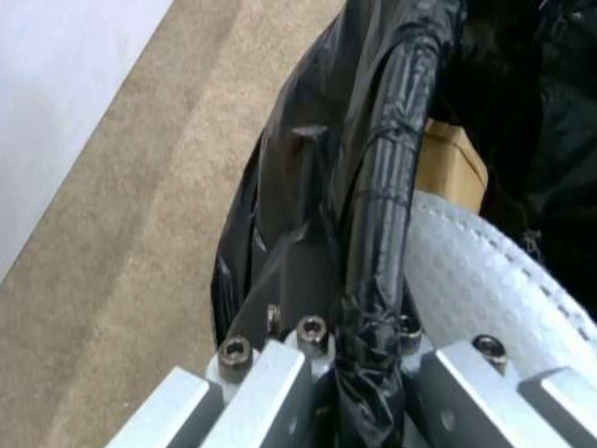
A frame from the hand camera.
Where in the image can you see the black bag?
column 385, row 211
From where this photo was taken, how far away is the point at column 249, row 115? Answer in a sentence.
The depth is 64.1 cm.
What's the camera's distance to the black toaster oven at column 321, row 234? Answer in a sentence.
No black toaster oven in view, so I can't say.
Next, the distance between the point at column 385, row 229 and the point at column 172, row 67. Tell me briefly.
Looks like 63.9 cm.
